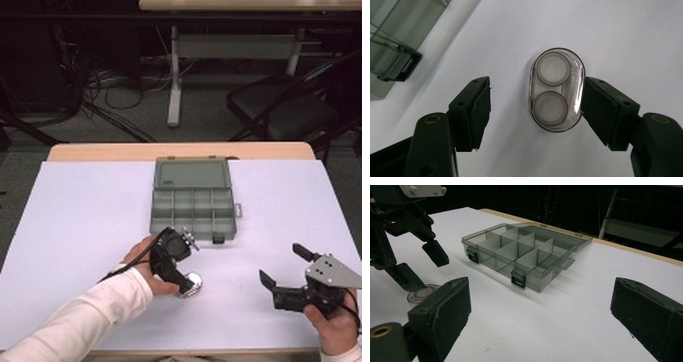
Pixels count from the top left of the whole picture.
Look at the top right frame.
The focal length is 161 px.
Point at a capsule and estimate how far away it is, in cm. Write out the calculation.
Location: (557, 94)
Edge pixels: (552, 131), (560, 48)
Size in the image = √((560 − 552)² + (131 − 48)²) = 83 px
True size ≈ 6.4 cm
Distance from the camera = focal length × true size / size in the image = 161 × 6.4 / 83 = 12.4 cm
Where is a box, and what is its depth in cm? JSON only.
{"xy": [395, 63], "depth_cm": 10.9}
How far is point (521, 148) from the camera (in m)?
0.137
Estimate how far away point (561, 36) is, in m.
0.141
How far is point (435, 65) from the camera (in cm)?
13.5
